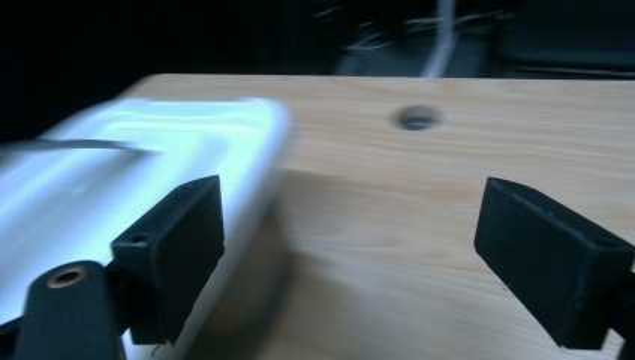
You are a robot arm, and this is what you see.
Find the depth of the lid near (x=152, y=167). Give it in m.
Answer:
0.182 metres.
Is it the point at (x=23, y=168) or the point at (x=596, y=119) that's closer to the camera?
Answer:
The point at (x=23, y=168).
How far into the scene is the point at (x=512, y=320), counting from the camera (m)?
Answer:
0.203 metres.
When you look at this photo, can you tell me which of the two, the point at (x=430, y=57) or the point at (x=158, y=335), is positioned farther away from the camera that took it?
Answer:
The point at (x=430, y=57).
The point at (x=553, y=261) — depth (m)?
Answer:
0.070 metres.
Distance from camera to the point at (x=622, y=249): does it exceed 0.094 metres?
Answer:
No.
need distance the lid near (x=152, y=167) to the point at (x=23, y=168)
Give it in m.
Answer:
0.087 metres.
Q: distance between the point at (x=158, y=335) and the point at (x=553, y=261) (m)?
Answer:
0.085 metres.
